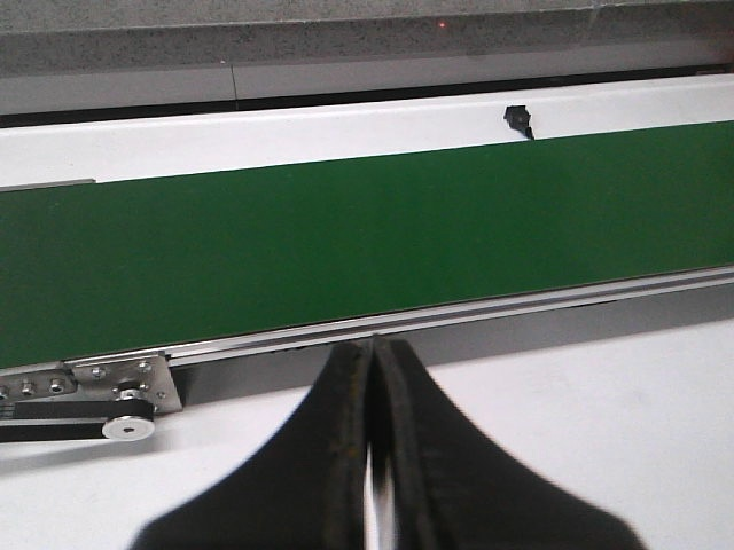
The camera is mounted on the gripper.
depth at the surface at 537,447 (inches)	14.2
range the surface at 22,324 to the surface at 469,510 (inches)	13.3
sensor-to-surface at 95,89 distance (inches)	21.7
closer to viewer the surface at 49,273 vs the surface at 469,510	surface at 469,510
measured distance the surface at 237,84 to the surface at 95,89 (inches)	5.3
